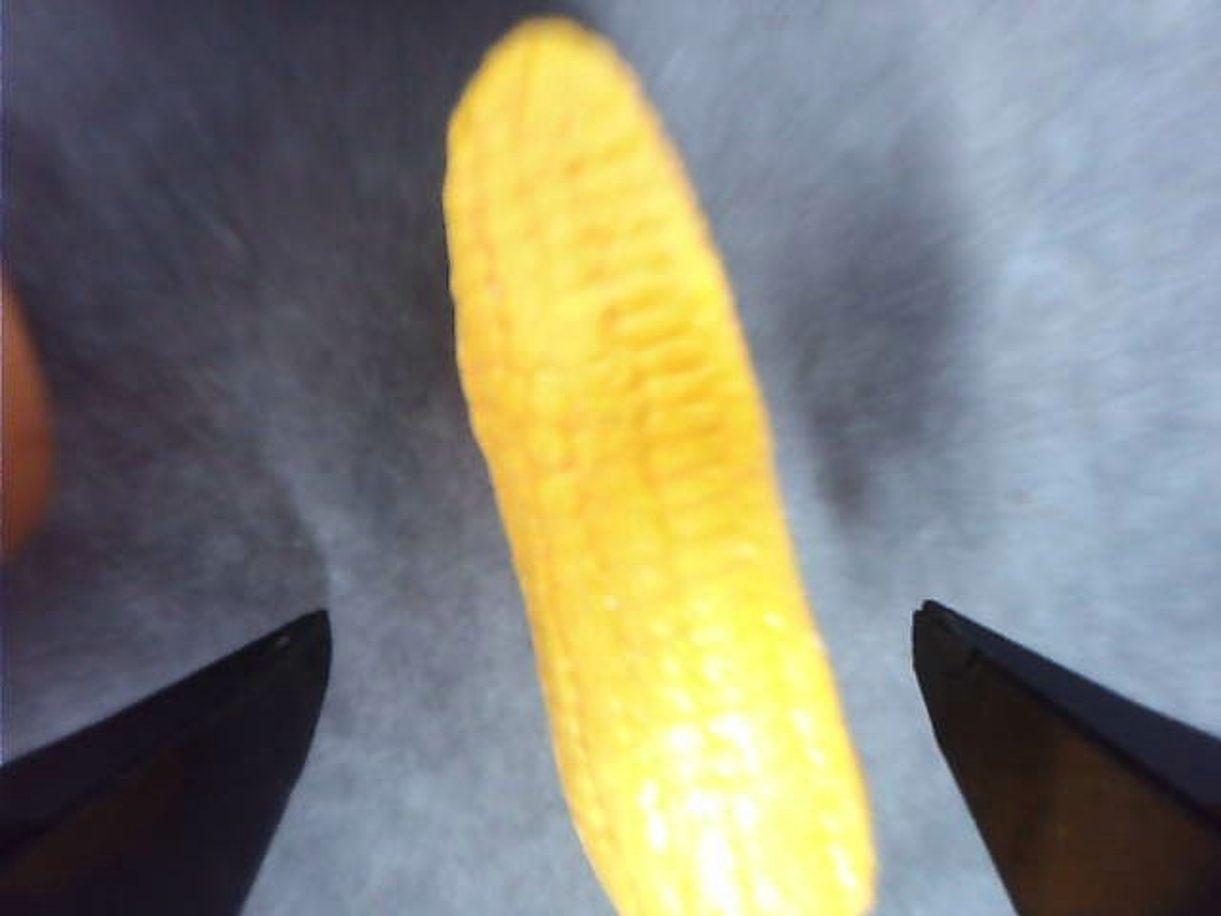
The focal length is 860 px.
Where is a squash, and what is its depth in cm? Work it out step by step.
Location: (640, 516)
Endpoints: (503, 519), (770, 448)
Apparent size = √((770 − 503)² + (519 − 448)²) = 276 px
Actual size ≈ 3.8 cm
Distance from the camera = focal length × actual size ÷ apparent size = 860 × 3.8 ÷ 276 = 11.8 cm
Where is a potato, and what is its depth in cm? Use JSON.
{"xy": [16, 418], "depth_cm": 9.9}
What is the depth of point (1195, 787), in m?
0.08
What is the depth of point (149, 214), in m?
0.13
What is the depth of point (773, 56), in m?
0.14
